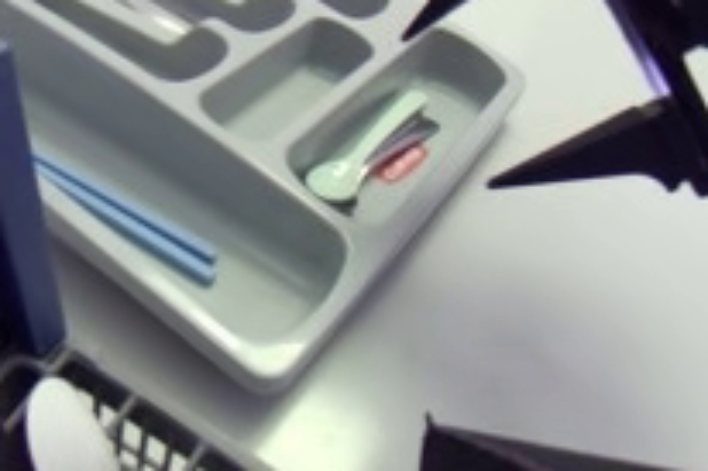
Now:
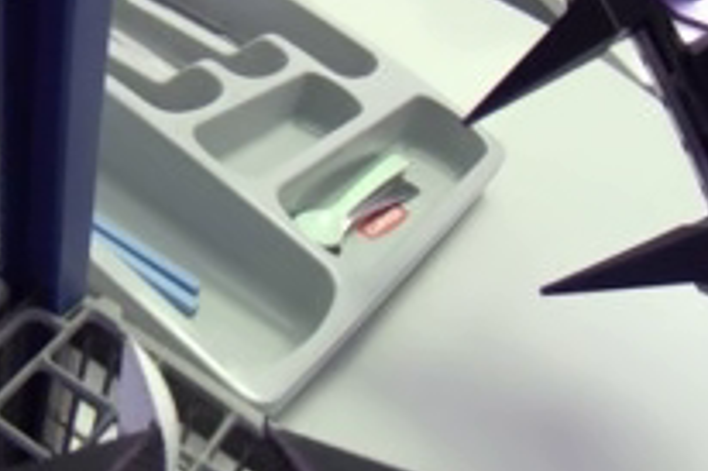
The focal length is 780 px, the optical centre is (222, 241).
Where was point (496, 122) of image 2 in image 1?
[519, 40]
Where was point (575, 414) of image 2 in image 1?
[599, 350]
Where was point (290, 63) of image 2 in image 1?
[297, 11]
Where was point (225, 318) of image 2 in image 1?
[244, 283]
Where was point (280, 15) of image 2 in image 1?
out of view
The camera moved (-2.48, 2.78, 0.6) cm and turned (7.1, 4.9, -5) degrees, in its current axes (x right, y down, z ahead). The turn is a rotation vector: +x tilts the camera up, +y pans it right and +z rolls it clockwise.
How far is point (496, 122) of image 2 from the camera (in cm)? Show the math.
Match in image 1: (519, 40)
Lens distortion: too large to triangulate
Depth ≈ 56.5 cm
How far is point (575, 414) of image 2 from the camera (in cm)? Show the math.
Match in image 1: (599, 350)
Lens distortion: too large to triangulate
Depth ≈ 35.1 cm
